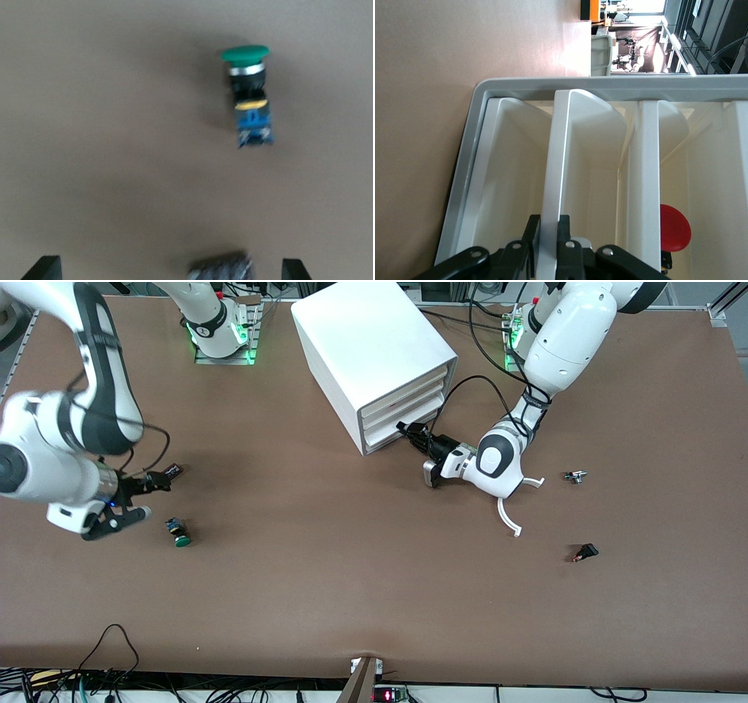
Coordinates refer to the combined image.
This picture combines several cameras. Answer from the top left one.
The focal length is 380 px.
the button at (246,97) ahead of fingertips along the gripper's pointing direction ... 0.145 m
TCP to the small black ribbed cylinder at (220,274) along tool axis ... 0.194 m
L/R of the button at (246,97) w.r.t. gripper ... right
